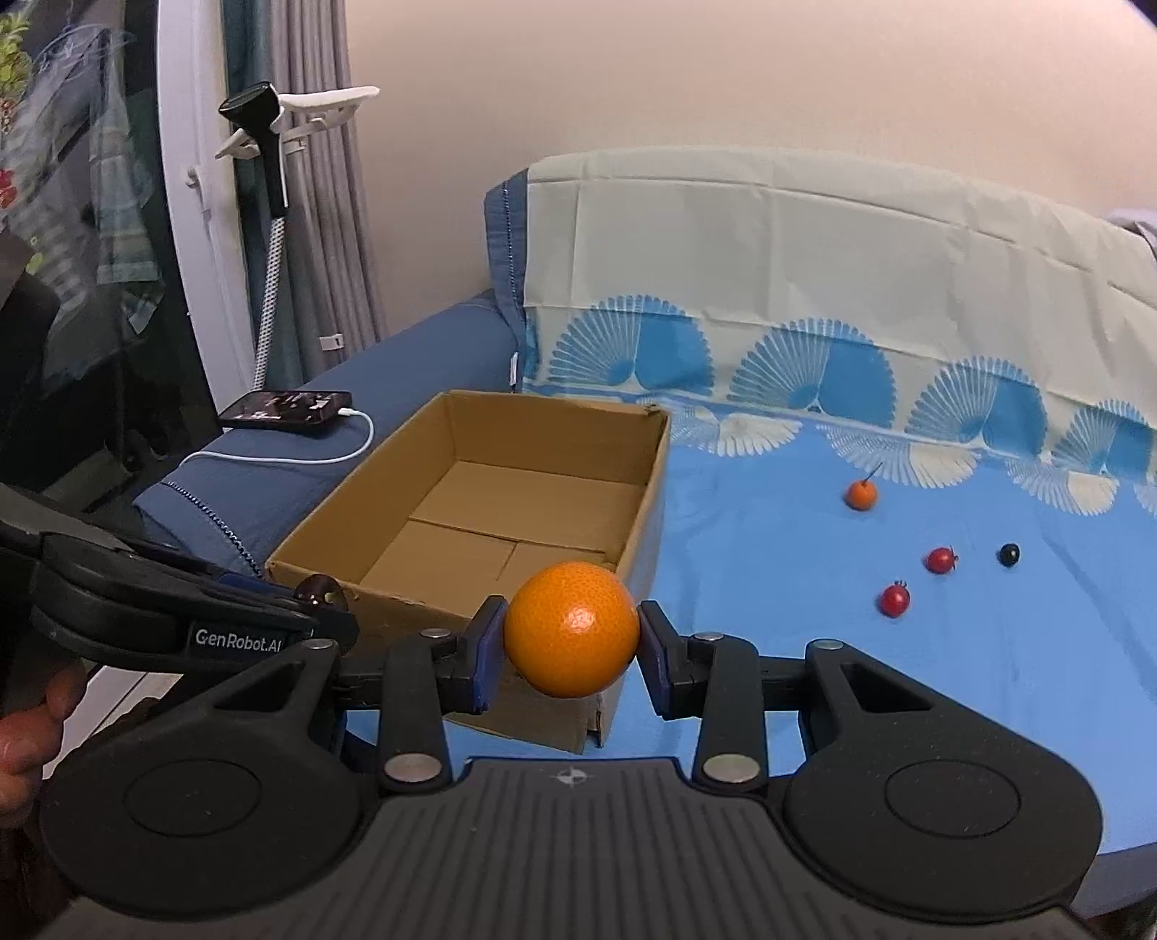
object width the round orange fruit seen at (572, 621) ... 33 millimetres
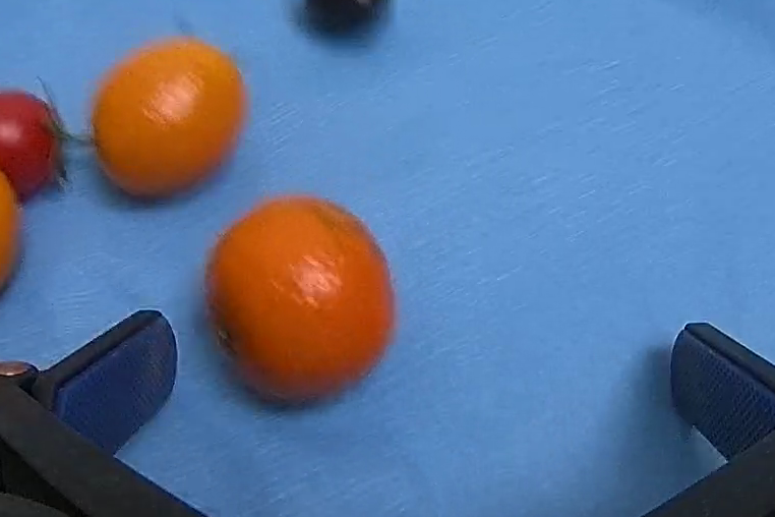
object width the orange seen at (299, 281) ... 32 millimetres
